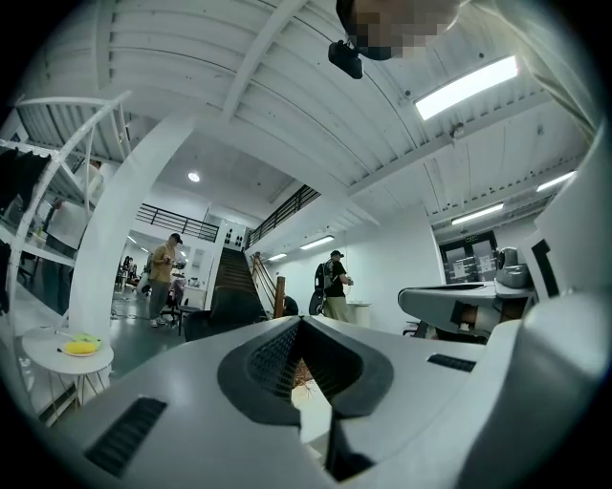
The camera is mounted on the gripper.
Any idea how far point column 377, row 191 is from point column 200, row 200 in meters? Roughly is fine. roughly 6.5 m
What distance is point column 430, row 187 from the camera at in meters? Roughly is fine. 1.9 m from the camera.
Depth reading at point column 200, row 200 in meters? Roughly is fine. About 5.3 m from the camera.
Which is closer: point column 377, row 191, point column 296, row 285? Point column 377, row 191 is in front.
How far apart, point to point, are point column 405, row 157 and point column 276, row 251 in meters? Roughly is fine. Somewhere around 4.5 m.
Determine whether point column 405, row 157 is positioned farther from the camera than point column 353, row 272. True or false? False
